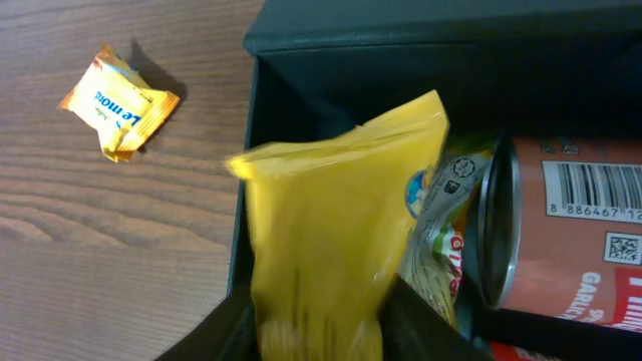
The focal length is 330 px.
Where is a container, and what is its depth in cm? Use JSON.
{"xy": [560, 224], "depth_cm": 9.5}
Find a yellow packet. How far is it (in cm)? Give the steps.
Position in the image: (112, 99)
Edges: (80, 80), (151, 133)
Size in the image = √((151 - 80)² + (133 - 80)²) = 89 px
Physical size ≈ 6.2 cm
Depth = focal length · physical size / size in the image = 330 · 6.2 / 89 = 23.0 cm
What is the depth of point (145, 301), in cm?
22.0
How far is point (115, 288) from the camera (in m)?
0.229
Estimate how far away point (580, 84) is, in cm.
11.5
